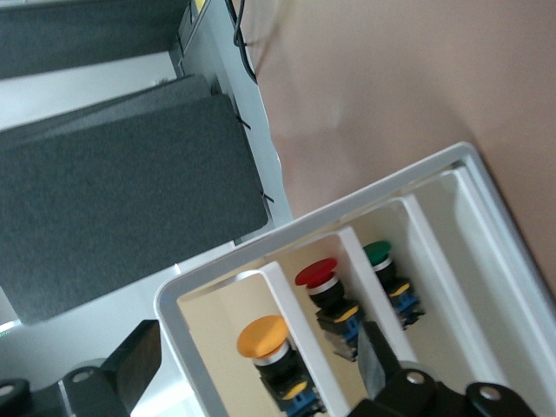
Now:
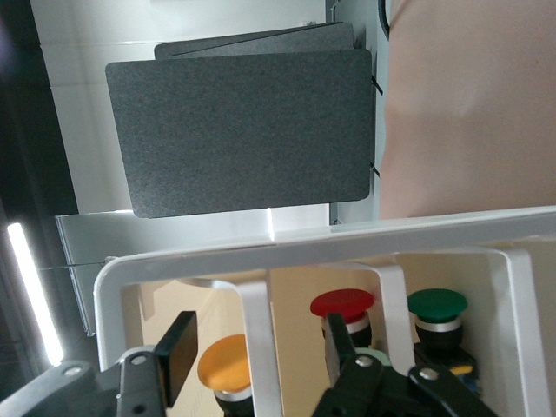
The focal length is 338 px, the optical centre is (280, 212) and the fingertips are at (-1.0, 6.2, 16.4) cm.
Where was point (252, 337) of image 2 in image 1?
[282, 300]
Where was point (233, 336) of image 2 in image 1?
[255, 321]
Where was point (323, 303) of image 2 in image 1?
[304, 277]
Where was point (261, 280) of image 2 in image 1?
[272, 260]
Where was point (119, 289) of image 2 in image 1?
[176, 303]
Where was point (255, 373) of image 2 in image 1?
[294, 324]
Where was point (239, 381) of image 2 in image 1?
[277, 342]
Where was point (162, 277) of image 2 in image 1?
[202, 285]
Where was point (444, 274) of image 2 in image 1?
[370, 231]
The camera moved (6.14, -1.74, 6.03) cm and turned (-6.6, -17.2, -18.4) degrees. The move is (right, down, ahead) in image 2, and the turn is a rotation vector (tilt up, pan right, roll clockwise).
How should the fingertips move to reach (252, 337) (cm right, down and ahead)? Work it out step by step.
In image 1: (282, 300)
Lens distortion: small
Corrected for the turn = (282, 300) rotated by (6.6, 17.2, 18.4) degrees = (361, 275)
Shift in x = 361 − 252 = 109 px
Pixels from centre = 361 − 280 = 81 px
Depth = (focal length × move right − pixels from centre × move ahead) ÷ shift = (338 × 6.14 − 81 × 6.03) ÷ 109 = (2075.32 − 488.43) ÷ 109 = 1586.89 ÷ 109 = 14.6 cm
Right of the camera = (x − centre x) × depth ÷ focal length = (252 − 280) × 14.6 ÷ 338 = -1.2 cm
Down from the camera = (y − centre y) × depth ÷ focal length = (337 − 212) × 14.6 ÷ 338 = 5.4 cm
Offset = (right, down, depth) − fingertips = (-1.2, 5.4, 14.6) − (-1.0, 6.2, 16.4) = (-0.2, -0.8, -1.8) cm
Between the fingers? yes
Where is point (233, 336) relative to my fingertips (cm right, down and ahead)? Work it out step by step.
In image 1: (255, 321)
Lens distortion: small
Corrected for the turn = (255, 321) rotated by (6.6, 17.2, 18.4) degrees = (329, 284)
Shift in x = 329 − 233 = 96 px
Pixels from centre = 329 − 280 = 49 px
Depth = (focal length × move right − pixels from centre × move ahead) ÷ shift = (338 × 6.14 − 49 × 6.03) ÷ 96 = (2075.32 − 295.47) ÷ 96 = 1779.85 ÷ 96 = 18.5 cm
Right of the camera = (x − centre x) × depth ÷ focal length = (233 − 280) × 18.5 ÷ 338 = -2.6 cm
Down from the camera = (y − centre y) × depth ÷ focal length = (336 − 212) × 18.5 ÷ 338 = 6.8 cm
Offset = (right, down, depth) − fingertips = (-2.6, 6.8, 18.5) − (-1.0, 6.2, 16.4) = (-1.6, 0.6, 2.1) cm
Between the fingers? no
